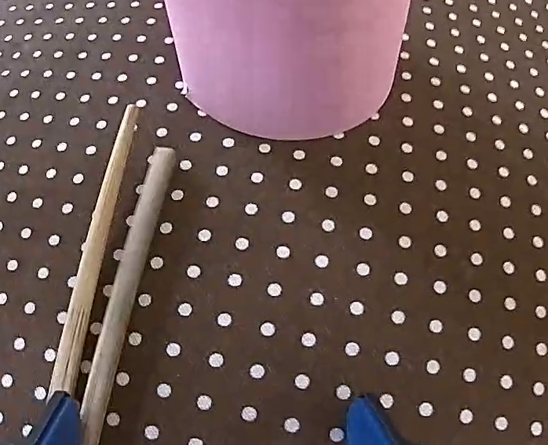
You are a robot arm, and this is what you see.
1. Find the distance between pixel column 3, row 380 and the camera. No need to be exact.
11 centimeters from the camera.
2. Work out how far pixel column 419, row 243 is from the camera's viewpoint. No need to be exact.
I'd estimate 13 centimeters.
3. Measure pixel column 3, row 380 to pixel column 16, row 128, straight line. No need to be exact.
About 9 centimeters, straight-line.
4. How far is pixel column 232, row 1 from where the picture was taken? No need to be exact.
Estimated at 11 centimeters.
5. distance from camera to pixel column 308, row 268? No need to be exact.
About 12 centimeters.
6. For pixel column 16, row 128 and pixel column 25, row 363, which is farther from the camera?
That's pixel column 16, row 128.
